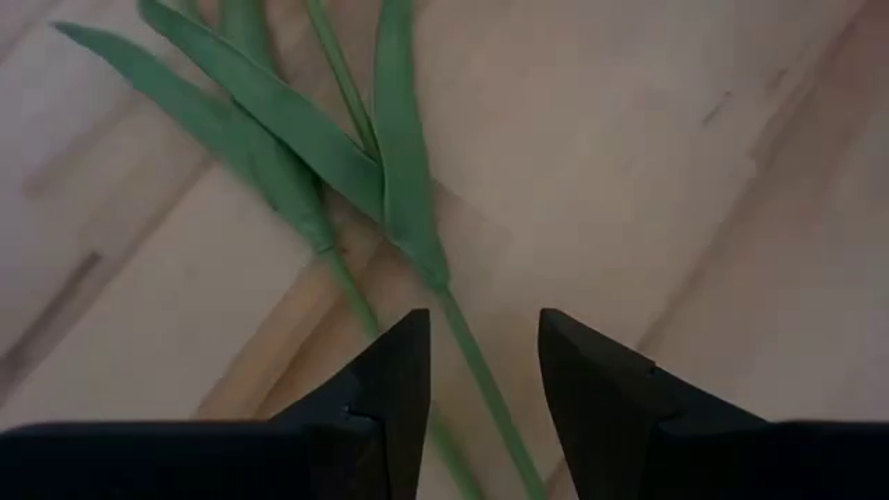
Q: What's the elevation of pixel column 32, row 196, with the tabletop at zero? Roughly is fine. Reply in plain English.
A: It's 0 mm up.
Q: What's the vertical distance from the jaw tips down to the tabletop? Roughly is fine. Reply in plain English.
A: I'd estimate 25 mm.
